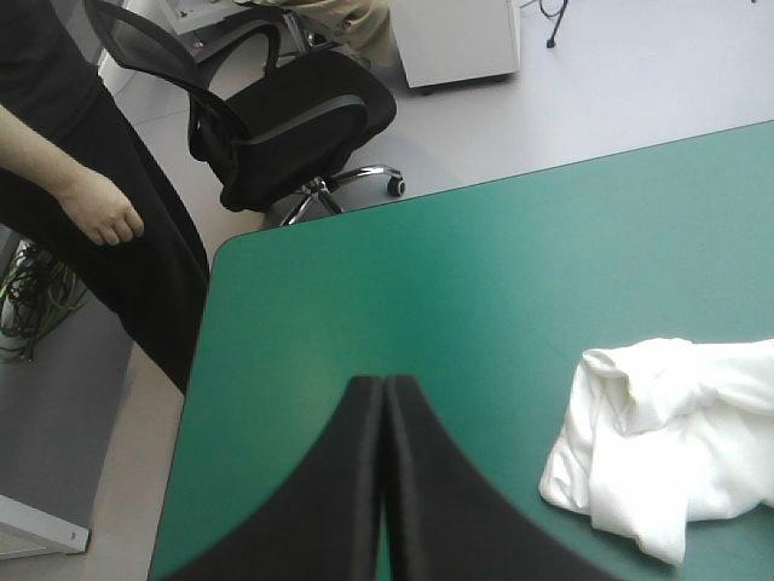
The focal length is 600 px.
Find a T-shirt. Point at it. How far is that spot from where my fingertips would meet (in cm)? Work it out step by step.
Where the fingertips would meet: pixel (390, 417), depth ≈ 12.0 cm
T-shirt: pixel (666, 448), depth ≈ 46.5 cm
Forward = object depth - fingertip depth = 46.5 - 12.0 = 34.5 cm
Right of the fingertips ≈ 21.7 cm
Down from the fingertips ≈ 11.3 cm
Straight-line distance = √(forward² + right² + down²) = √(34.5² + 21.7² + 11.3²) = 42.3 cm
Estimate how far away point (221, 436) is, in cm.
60.2
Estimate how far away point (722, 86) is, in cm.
176.1
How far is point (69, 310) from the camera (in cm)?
216.1
